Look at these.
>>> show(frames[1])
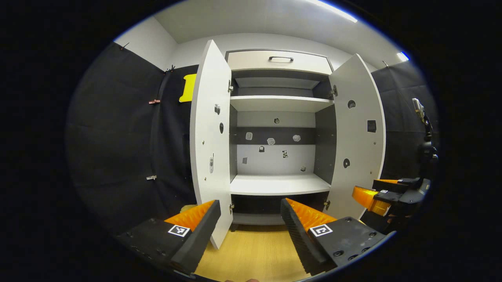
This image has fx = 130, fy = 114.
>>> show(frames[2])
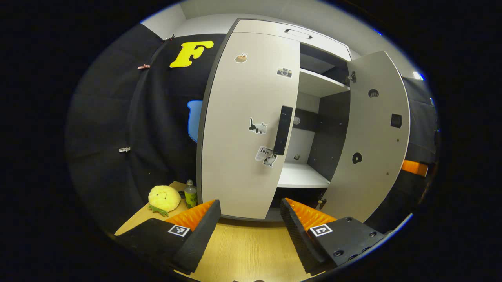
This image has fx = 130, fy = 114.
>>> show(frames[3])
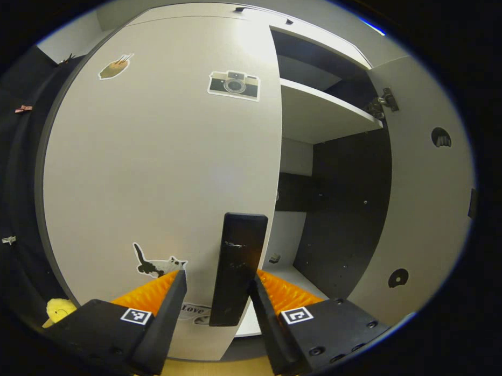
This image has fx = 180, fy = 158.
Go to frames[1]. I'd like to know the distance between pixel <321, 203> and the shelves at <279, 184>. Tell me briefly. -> roughly 297 millimeters
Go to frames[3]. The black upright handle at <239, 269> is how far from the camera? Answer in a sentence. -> The depth is 110 millimeters.
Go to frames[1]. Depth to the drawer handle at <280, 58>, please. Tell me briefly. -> Close to 451 millimeters.
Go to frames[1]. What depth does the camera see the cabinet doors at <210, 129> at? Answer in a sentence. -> It's roughly 323 millimeters from the lens.
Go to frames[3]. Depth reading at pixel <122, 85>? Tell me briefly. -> Around 106 millimeters.
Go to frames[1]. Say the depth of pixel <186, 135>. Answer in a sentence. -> Pixel <186, 135> sits about 885 millimeters away.
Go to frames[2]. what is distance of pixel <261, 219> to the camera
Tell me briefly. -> Approximately 445 millimeters.
